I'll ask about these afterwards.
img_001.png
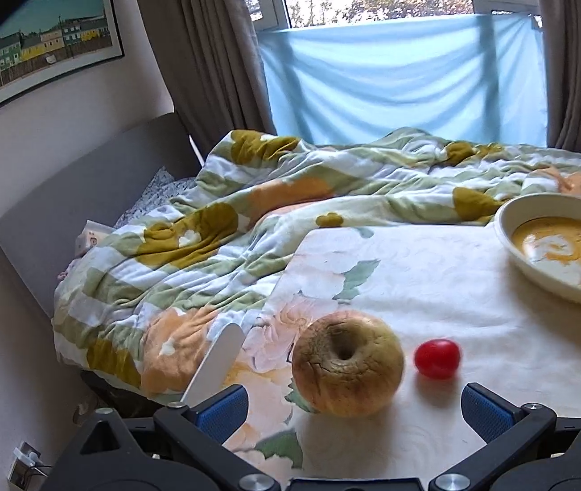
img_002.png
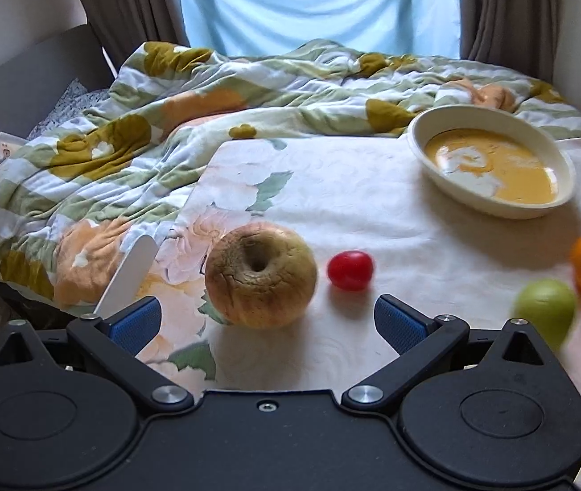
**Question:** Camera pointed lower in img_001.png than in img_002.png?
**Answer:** no

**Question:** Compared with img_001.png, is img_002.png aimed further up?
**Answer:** no

